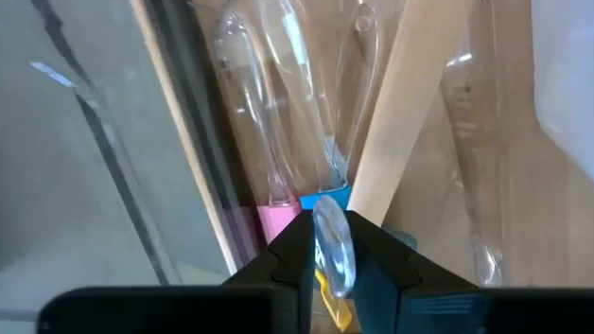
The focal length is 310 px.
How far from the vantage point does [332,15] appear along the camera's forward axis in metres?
0.160

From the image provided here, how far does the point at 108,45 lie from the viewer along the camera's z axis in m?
0.196

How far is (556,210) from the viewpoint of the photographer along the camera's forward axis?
0.528 feet

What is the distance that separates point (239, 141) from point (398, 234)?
0.117 metres

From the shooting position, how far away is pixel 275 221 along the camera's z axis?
201 millimetres

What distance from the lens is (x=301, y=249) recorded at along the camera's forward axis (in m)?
0.074

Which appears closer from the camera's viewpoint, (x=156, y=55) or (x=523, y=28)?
(x=523, y=28)

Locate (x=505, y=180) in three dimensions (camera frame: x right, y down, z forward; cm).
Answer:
(11.3, 0.7, 16.3)

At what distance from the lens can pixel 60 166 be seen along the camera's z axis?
0.846ft

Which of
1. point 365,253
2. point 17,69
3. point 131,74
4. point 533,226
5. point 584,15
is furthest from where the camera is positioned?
point 17,69

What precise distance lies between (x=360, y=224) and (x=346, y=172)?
0.098 metres

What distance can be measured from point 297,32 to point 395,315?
0.492 feet

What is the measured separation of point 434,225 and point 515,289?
160 mm

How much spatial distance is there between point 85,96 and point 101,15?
2.39 inches

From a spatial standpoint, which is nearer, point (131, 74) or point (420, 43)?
point (420, 43)

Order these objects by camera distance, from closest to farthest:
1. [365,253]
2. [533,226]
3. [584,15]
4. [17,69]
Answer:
[365,253]
[584,15]
[533,226]
[17,69]

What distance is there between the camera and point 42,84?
229mm

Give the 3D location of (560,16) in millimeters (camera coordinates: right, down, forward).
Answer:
(114, -65, 131)

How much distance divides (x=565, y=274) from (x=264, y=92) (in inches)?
8.01

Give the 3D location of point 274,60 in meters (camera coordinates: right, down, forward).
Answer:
(-0.013, -0.061, 0.176)

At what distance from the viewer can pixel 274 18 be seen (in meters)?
0.168

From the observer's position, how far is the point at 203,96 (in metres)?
0.187

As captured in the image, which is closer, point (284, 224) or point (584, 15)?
point (584, 15)
